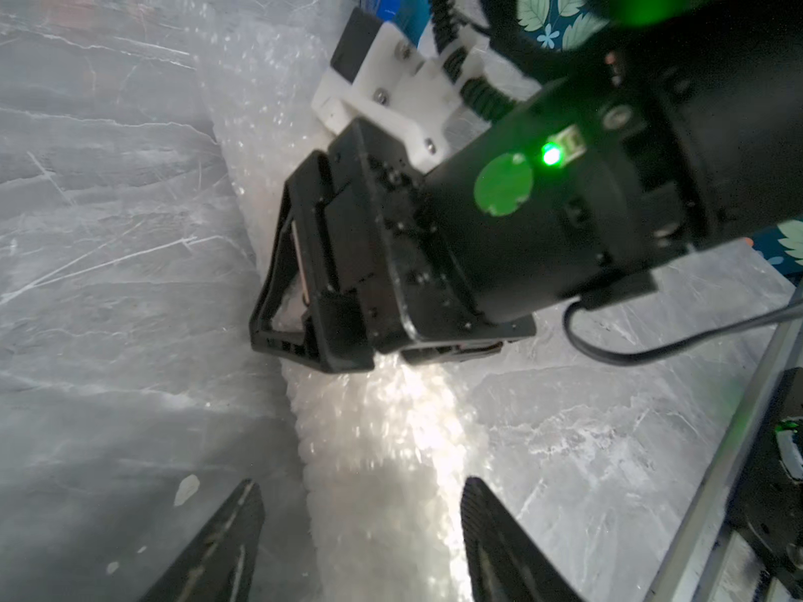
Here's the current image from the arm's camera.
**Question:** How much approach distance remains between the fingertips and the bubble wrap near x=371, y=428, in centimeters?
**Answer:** About 3.2 cm.

